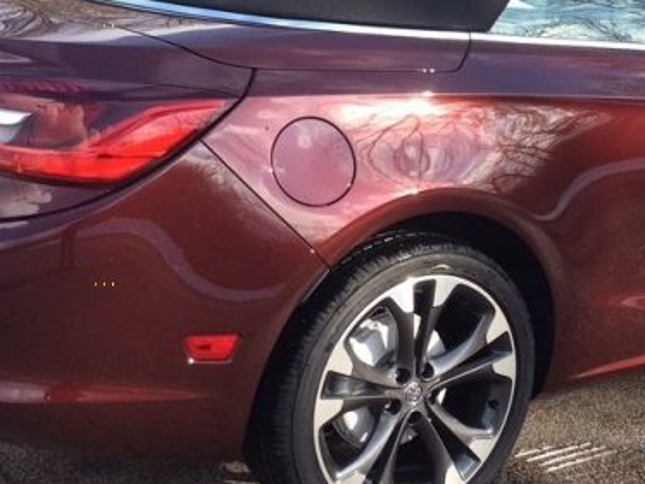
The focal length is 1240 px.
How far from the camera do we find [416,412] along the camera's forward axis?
285cm

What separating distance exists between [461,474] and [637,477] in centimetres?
56

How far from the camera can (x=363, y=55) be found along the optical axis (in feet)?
8.88

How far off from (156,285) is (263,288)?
0.70ft

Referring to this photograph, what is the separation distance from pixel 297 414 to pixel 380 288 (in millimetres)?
318

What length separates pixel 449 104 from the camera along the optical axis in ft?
8.98

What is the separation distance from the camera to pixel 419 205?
2673 millimetres

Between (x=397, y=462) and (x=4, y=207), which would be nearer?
(x=4, y=207)

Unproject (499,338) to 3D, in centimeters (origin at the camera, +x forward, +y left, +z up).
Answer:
(289, -41, -23)

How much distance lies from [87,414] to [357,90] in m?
0.87

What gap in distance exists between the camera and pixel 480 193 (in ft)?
9.02

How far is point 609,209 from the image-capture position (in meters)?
2.98

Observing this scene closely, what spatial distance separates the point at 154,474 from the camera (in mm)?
3193

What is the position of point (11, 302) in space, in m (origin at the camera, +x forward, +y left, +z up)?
(2.48, 0.60, -0.12)

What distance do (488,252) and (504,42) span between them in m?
0.50

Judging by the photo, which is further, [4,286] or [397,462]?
[397,462]

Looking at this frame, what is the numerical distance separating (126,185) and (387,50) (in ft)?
2.22

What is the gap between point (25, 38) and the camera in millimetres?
2638

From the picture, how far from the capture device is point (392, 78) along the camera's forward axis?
270 centimetres

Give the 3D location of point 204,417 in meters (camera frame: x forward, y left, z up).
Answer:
(2.62, 0.24, -0.36)

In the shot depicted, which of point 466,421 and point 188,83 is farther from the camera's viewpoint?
point 466,421
